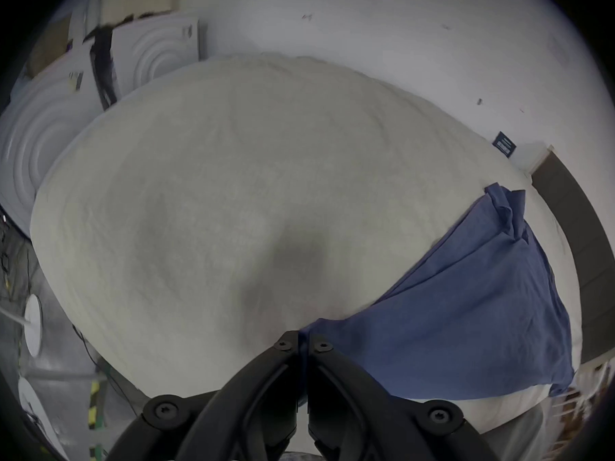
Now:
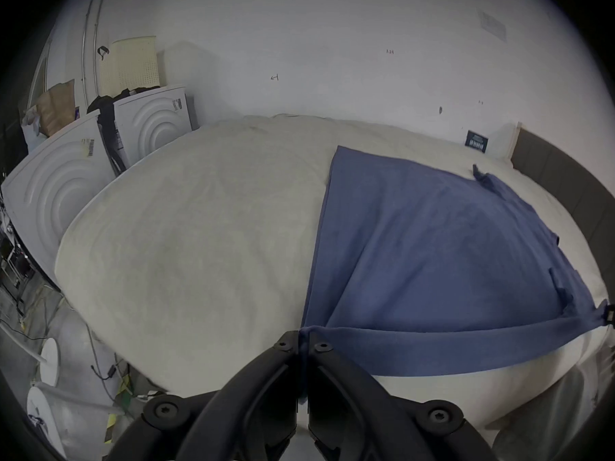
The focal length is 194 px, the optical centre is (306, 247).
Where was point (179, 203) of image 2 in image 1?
[173, 154]
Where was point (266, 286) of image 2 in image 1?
[297, 311]
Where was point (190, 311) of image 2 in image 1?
[193, 334]
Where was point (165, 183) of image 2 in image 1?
[158, 123]
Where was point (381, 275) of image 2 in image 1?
[425, 309]
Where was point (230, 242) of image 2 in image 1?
[245, 231]
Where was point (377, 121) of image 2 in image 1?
[411, 90]
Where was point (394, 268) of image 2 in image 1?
[438, 300]
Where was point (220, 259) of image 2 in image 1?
[231, 259]
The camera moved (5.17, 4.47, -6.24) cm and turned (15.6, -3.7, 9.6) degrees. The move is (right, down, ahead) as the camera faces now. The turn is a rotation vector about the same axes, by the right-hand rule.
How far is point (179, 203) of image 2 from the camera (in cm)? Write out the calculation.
In image 1: (173, 154)
Lens distortion: too large to triangulate
Depth ~ 29.2 cm
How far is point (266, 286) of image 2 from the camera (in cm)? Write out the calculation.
In image 1: (297, 311)
Lens distortion: small
Without the rotation = (297, 311) rotated by (-15.6, 3.7, -9.6) degrees = (326, 377)
Shift in y = 377 - 286 = 91 px
Pixels from centre = 377 - 247 = 130 px
Depth = (focal length * move down - pixels from centre * move ahead) / shift = (194 * 4.47 - 130 * (-6.24)) / 91 = (867.18 - (-811.2)) / 91 = 1678.38 / 91 = 18.4 cm
